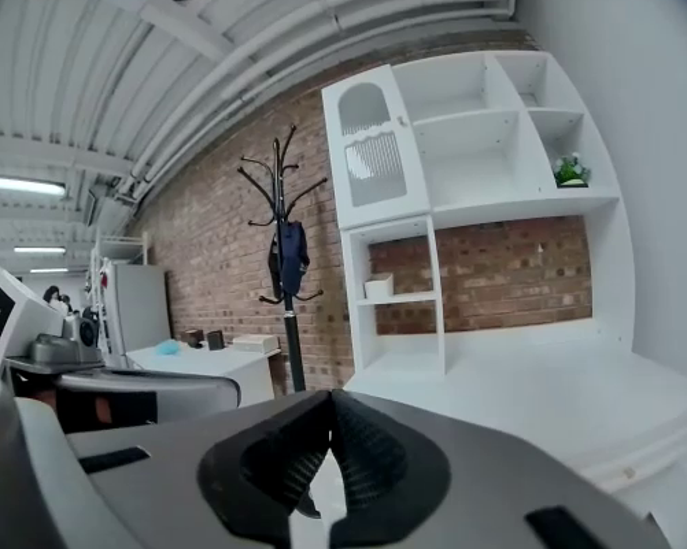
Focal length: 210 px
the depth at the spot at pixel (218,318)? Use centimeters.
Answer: About 145.0 cm.
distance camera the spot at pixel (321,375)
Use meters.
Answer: Looks like 1.093 m.
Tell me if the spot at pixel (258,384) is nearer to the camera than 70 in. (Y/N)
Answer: Y
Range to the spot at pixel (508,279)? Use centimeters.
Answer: Roughly 76.6 cm from the viewpoint.
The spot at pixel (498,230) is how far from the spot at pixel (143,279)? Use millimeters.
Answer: Close to 2713 mm.
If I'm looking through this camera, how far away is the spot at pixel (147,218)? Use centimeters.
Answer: About 215.1 cm.
